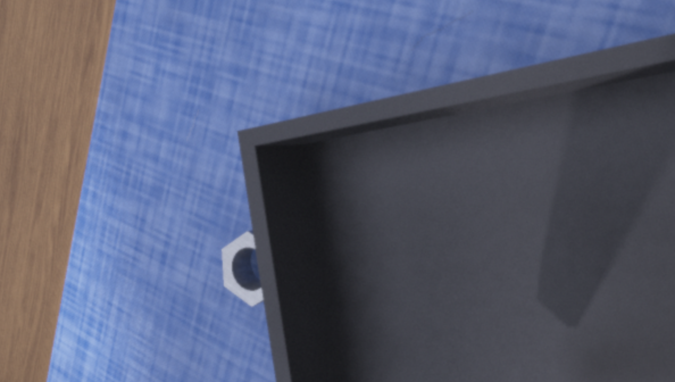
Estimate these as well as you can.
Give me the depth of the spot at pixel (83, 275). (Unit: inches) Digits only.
7.4

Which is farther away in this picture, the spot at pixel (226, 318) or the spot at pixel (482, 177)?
spot at pixel (226, 318)

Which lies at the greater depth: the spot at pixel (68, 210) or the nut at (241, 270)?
spot at pixel (68, 210)

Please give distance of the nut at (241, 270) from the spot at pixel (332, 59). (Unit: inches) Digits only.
2.2

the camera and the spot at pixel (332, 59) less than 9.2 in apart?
Yes

